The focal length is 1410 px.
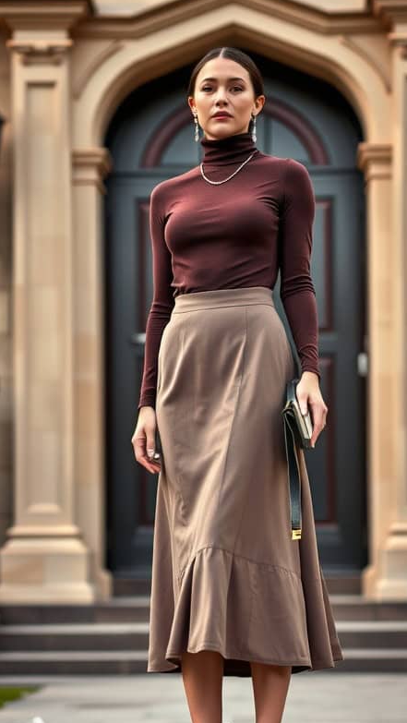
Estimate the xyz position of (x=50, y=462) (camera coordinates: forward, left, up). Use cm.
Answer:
(847, 92, -60)

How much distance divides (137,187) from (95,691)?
11.7 feet

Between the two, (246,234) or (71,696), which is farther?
(71,696)

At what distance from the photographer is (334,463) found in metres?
8.96

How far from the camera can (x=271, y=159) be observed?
3.31 metres

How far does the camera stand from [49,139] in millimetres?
8670

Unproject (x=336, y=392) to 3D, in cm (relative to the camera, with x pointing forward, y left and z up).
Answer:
(899, -85, -20)

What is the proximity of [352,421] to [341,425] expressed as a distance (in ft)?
0.23

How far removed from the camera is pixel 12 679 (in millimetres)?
7537

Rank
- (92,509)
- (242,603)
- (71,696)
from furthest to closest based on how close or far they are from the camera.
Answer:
(92,509), (71,696), (242,603)

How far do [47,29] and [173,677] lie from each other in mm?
3956

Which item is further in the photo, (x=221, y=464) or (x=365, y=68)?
(x=365, y=68)

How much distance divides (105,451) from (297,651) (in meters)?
6.03

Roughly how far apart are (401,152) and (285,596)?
19.2 feet

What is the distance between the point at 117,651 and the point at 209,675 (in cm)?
488

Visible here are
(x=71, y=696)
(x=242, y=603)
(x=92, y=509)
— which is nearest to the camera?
(x=242, y=603)

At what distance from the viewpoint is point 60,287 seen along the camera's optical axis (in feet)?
28.1

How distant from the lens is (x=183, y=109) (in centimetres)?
934

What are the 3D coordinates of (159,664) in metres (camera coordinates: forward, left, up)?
(3.16, 0.10, -0.68)

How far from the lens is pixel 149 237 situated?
29.6 feet

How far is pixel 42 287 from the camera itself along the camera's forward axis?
8.55 metres

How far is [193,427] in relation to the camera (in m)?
3.18

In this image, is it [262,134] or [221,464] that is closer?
[221,464]
